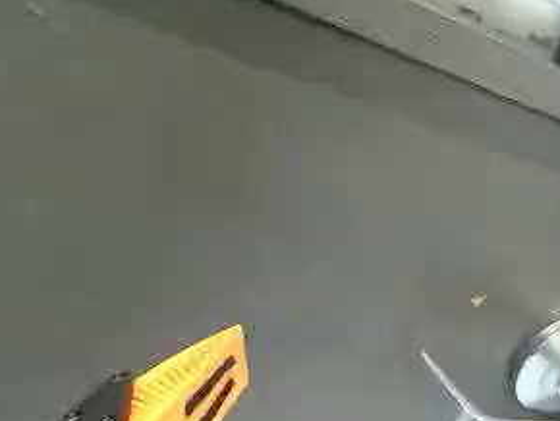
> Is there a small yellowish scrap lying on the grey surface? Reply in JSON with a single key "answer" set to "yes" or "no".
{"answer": "yes"}
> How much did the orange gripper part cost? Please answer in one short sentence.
I can't tell its price from the photo.
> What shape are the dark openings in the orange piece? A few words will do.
Long, narrow slots
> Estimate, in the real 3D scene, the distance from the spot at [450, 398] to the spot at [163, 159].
About 17.7 centimeters
